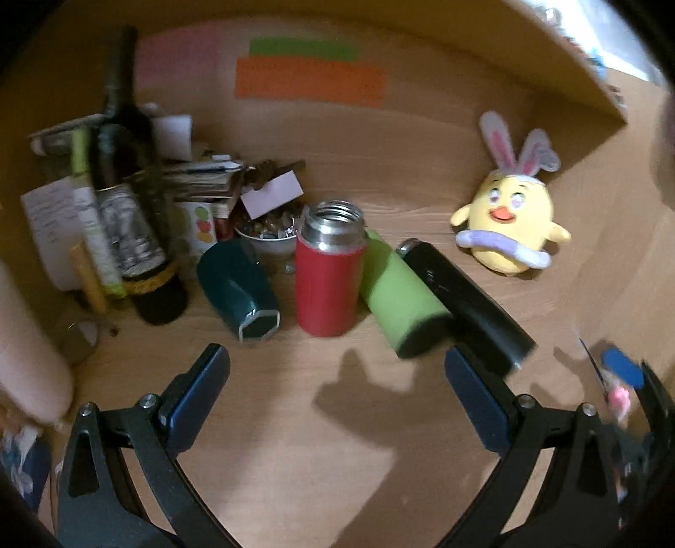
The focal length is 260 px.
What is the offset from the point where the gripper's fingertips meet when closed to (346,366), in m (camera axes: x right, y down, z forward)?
(0.008, 0.056, 0.110)

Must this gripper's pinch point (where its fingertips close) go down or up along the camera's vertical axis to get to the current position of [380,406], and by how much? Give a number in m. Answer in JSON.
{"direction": "down", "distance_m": 0.085}

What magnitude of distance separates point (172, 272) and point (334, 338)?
0.607ft

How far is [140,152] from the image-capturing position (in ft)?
0.484

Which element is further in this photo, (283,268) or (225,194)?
(283,268)

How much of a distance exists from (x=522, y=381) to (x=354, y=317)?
0.223 metres

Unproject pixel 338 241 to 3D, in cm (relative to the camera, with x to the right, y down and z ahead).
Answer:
(0.1, -2.5, 20.0)

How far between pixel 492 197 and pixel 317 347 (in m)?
0.362

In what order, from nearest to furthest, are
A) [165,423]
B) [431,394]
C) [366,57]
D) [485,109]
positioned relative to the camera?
1. [165,423]
2. [431,394]
3. [366,57]
4. [485,109]

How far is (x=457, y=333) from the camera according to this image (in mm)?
251

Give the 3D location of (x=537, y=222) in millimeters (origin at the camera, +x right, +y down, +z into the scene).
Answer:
(319, -81, 319)

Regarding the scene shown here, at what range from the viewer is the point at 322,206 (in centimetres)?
20.9

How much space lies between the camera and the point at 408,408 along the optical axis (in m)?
0.208

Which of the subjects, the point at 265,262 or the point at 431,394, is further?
the point at 265,262

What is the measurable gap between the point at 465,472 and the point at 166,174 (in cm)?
40.4

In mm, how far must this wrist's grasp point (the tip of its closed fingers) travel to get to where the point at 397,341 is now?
115

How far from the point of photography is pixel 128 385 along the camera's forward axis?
0.174 m

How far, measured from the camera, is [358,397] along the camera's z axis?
0.215m

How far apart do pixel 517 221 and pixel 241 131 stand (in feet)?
1.433

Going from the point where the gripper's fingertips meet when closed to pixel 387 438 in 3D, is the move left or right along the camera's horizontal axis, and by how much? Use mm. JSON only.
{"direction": "right", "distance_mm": 42}

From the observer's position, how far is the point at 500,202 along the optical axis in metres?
0.351

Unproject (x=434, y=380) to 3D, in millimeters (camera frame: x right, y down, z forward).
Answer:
(98, 109, 235)

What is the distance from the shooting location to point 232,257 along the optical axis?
0.241m

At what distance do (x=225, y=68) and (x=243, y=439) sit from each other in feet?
1.397

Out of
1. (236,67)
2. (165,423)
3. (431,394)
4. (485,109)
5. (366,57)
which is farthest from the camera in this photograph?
(485,109)

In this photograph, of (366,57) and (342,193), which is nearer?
(366,57)

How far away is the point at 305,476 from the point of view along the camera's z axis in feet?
0.496
